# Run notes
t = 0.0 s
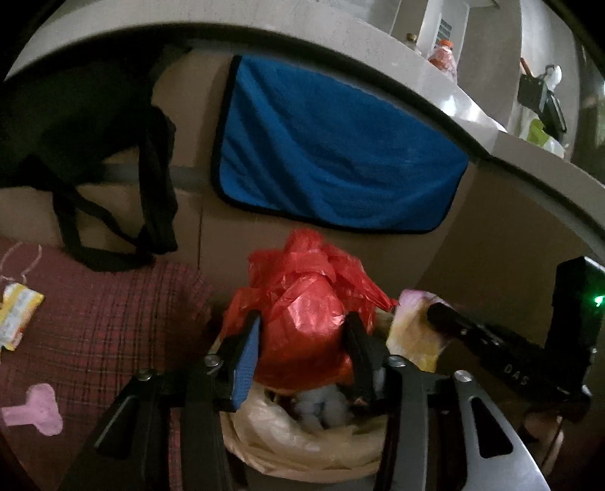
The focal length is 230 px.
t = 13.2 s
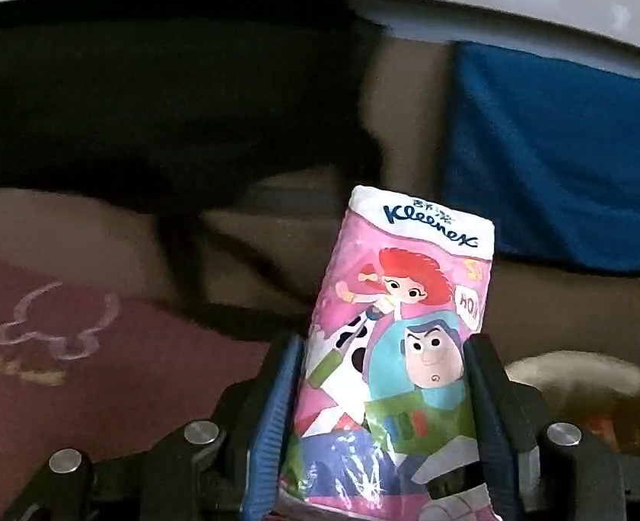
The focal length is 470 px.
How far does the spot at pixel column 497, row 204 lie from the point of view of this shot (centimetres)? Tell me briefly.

Close to 34 centimeters.

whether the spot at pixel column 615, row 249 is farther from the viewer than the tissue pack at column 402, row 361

Yes

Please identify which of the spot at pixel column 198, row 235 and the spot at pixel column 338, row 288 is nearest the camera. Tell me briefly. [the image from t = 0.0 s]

The nearer one is the spot at pixel column 338, row 288.

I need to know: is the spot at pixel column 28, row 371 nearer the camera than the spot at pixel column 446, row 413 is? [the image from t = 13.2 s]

No

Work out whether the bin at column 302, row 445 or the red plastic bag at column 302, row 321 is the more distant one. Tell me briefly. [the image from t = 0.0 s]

The bin, it's more distant.

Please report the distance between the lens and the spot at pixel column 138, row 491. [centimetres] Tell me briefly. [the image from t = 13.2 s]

7 centimeters, roughly.

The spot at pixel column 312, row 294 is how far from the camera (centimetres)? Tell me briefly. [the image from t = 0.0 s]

The camera is 11 centimeters from the spot at pixel column 312, row 294.

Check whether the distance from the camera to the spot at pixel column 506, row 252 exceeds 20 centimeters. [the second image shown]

Yes

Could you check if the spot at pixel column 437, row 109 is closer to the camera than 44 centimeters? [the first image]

Yes

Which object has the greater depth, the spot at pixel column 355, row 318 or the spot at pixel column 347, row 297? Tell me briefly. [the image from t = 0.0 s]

Farther: the spot at pixel column 347, row 297

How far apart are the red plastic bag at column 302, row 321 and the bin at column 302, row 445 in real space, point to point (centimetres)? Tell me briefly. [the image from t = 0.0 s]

12 centimeters or so.

